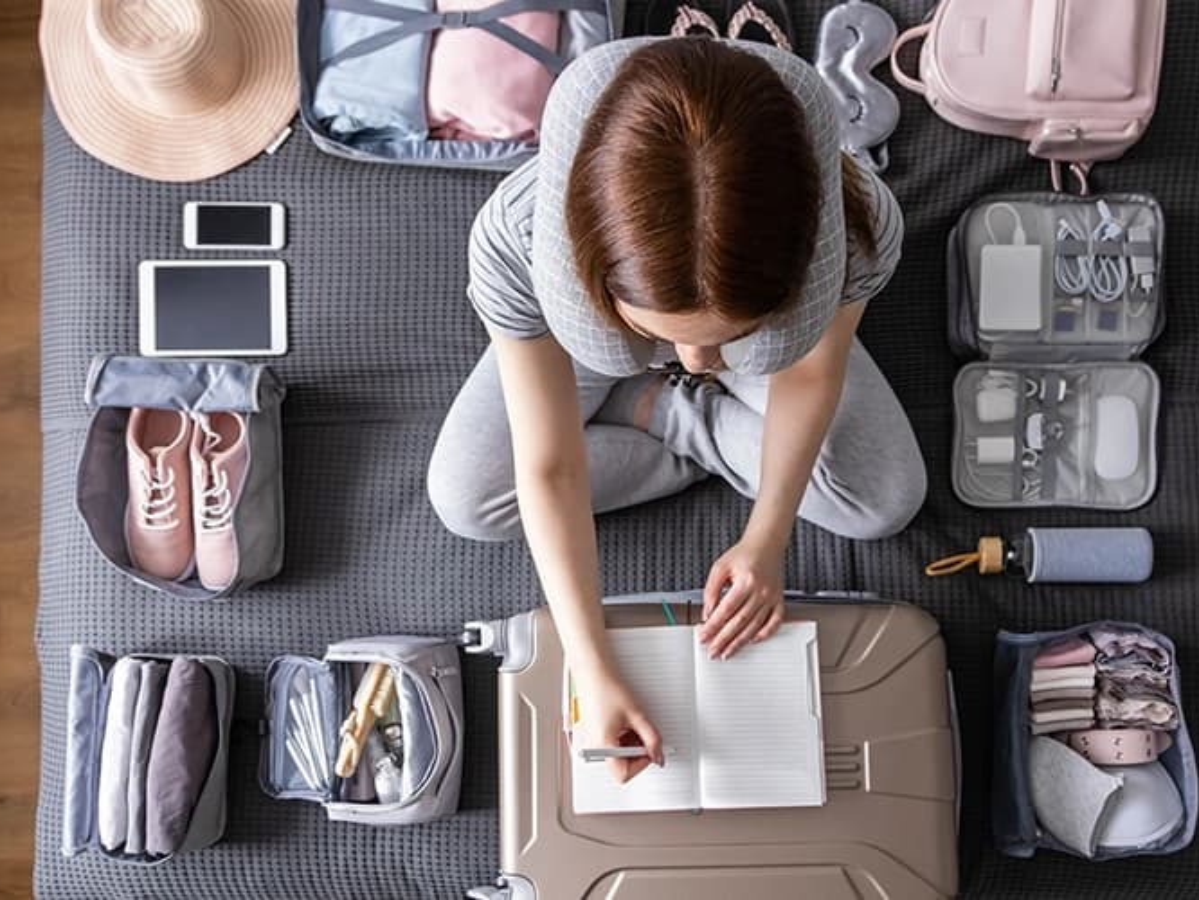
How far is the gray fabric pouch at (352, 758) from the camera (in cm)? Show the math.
Edges: (262, 730), (465, 730)
True size across the line of sight: about 21.4 cm
Size in pixels = 465 - 262 = 203 px
Focal length: about 1340 px
Depth = focal length * true size / size in pixels = 1340 * 21.4 / 203 = 141.3 cm
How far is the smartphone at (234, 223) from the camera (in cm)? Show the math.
Edges: (181, 225), (287, 225)
True size across the line of sight: about 11.9 cm
Size in pixels = 287 - 181 = 106 px
Depth = focal length * true size / size in pixels = 1340 * 11.9 / 106 = 150.4 cm
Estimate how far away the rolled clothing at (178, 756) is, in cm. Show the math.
Edges: (204, 664), (157, 856)
True size across the line of sight: about 20.7 cm
Size in pixels = sqrt((204 - 157)^2 + (856 - 664)^2) = 198 px
Depth = focal length * true size / size in pixels = 1340 * 20.7 / 198 = 140.1 cm
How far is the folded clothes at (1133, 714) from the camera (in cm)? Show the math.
Edges: (1097, 711), (1180, 716)
True size across the line of sight: about 8.7 cm
Size in pixels = sqrt((1180 - 1097)^2 + (716 - 711)^2) = 83 px
Depth = focal length * true size / size in pixels = 1340 * 8.7 / 83 = 140.5 cm
